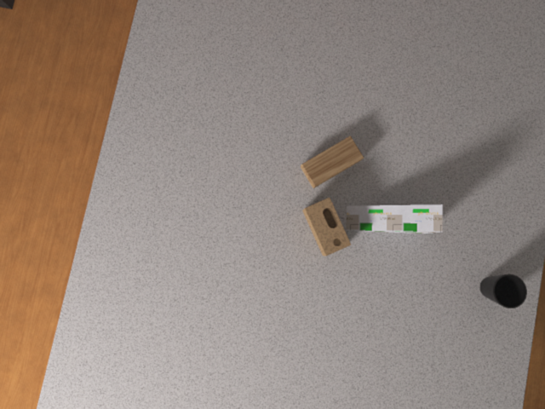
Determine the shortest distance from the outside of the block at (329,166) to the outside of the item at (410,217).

approx. 73 mm

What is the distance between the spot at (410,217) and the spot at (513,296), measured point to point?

approx. 281 mm

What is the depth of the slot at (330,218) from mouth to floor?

approx. 26 mm

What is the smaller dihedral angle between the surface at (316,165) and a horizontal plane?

approx. 0 deg

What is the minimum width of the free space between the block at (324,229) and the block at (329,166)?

approx. 36 mm

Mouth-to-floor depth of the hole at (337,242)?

approx. 7 mm

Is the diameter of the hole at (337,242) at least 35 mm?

nope

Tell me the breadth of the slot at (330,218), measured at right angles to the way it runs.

approx. 22 mm

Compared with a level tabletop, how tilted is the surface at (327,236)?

approx. 0 deg

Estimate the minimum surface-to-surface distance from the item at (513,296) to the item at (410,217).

approx. 156 mm

